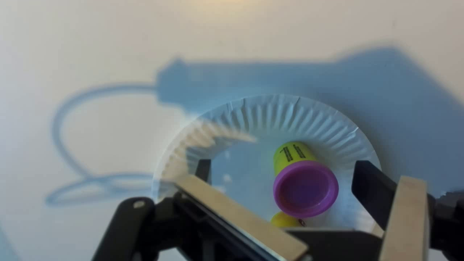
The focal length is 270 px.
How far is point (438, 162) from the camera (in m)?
0.256
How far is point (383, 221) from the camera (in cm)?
12.1
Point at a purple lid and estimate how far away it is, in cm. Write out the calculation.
Pixel: (305, 189)
Endpoints: (273, 194), (337, 183)
Span in the image = √((337 − 273)² + (194 − 183)²) = 65 px
True span ≈ 5.0 cm
Depth = focal length × true span ÷ span in the image = 270 × 5.0 ÷ 65 = 20.8 cm
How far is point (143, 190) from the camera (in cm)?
27.6
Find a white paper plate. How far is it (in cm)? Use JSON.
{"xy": [272, 112], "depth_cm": 22.8}
